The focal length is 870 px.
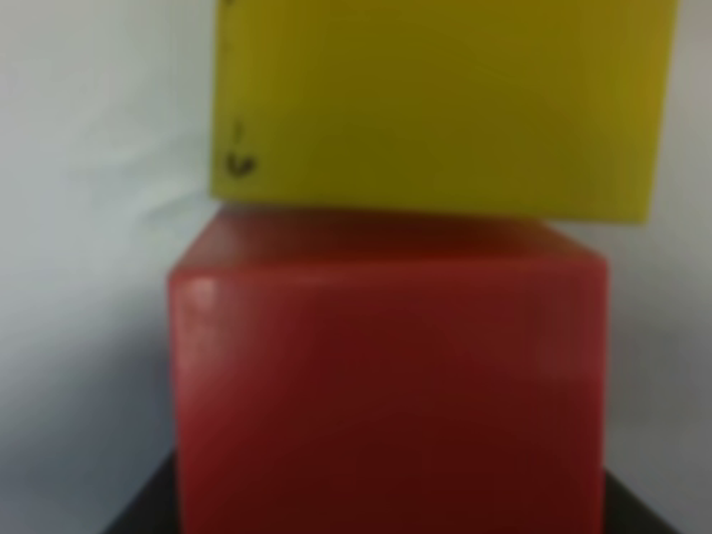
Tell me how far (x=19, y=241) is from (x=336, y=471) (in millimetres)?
51

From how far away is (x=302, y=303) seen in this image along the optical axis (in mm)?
83

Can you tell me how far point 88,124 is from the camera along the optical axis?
0.350 feet

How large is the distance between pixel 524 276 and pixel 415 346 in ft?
0.04

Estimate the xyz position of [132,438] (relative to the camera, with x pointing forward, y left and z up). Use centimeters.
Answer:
(11.5, 2.9, -2.2)

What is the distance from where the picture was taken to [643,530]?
0.10m

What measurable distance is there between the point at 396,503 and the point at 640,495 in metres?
0.04

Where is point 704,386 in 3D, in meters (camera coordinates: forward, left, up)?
(0.116, -0.045, -0.016)

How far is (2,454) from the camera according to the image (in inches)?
4.48

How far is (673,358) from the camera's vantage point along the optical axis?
0.12 meters

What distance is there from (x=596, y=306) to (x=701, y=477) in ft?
0.10

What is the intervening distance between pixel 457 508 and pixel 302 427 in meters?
0.02

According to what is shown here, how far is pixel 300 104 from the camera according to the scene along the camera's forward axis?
7.2 centimetres

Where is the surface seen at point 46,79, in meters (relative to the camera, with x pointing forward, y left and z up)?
(0.106, 0.037, 0.023)

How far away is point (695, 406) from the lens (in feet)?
0.38

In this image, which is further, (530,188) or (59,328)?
(59,328)

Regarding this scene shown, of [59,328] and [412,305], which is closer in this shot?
[412,305]

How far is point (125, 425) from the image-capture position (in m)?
0.11

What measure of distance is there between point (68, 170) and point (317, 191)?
0.05 meters

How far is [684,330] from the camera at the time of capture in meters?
0.12
